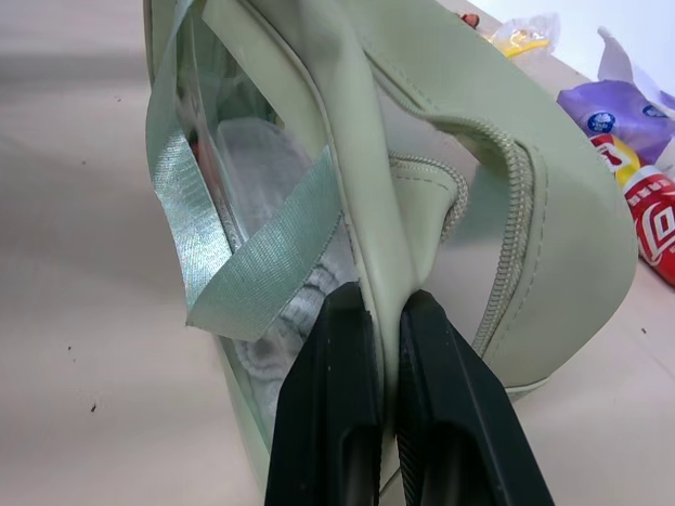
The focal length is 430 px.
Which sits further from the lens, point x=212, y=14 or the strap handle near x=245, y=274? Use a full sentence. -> Given the strap handle near x=245, y=274 and point x=212, y=14, the farther one from the lens is point x=212, y=14.
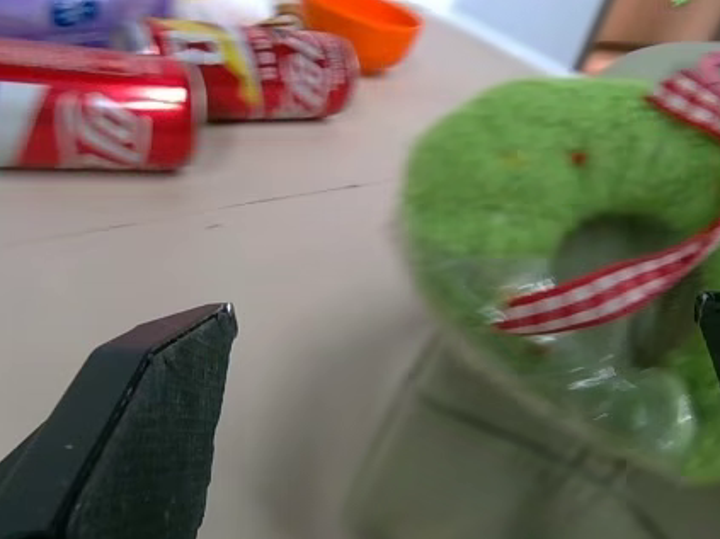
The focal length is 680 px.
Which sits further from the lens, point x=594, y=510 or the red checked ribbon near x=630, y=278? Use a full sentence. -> Given the red checked ribbon near x=630, y=278 and point x=594, y=510, the farther one from the lens is point x=594, y=510.
